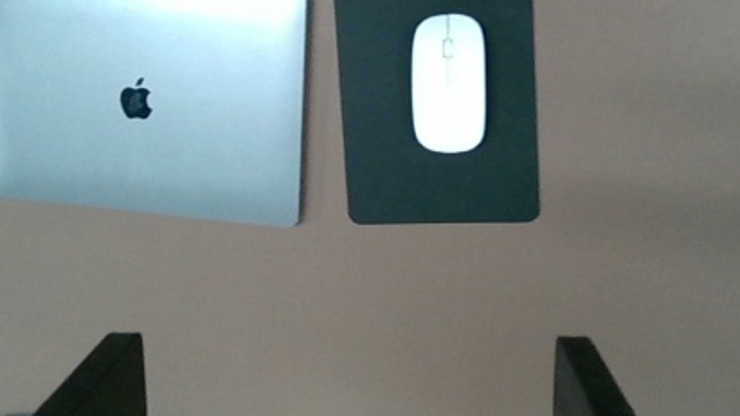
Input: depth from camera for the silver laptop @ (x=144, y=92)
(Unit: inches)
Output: 24.2
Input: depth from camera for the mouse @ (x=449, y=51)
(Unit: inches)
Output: 22.2
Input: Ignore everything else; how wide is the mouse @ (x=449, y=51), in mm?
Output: 60
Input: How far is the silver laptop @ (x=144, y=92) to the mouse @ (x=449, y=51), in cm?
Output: 27.0
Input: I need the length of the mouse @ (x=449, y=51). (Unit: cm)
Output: 11.3
